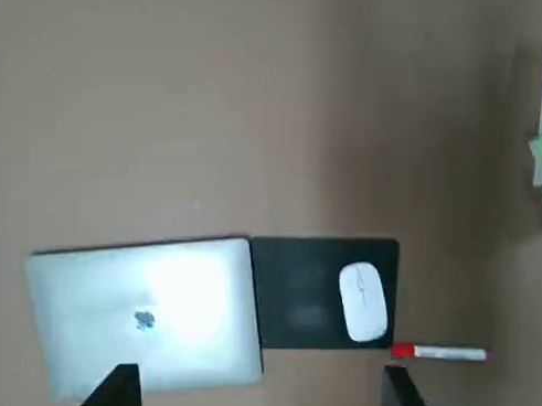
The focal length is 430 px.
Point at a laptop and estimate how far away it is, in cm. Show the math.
Position in the image: (168, 308)
Opposite edges: (36, 328), (255, 309)
Size in the image = √((255 − 36)² + (328 − 309)²) = 220 px
Physical size ≈ 30.6 cm
Distance = focal length × physical size ÷ size in the image = 430 × 30.6 ÷ 220 = 59.8 cm
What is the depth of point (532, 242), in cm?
60.4
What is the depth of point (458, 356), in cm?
61.7
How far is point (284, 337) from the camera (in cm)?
61.2
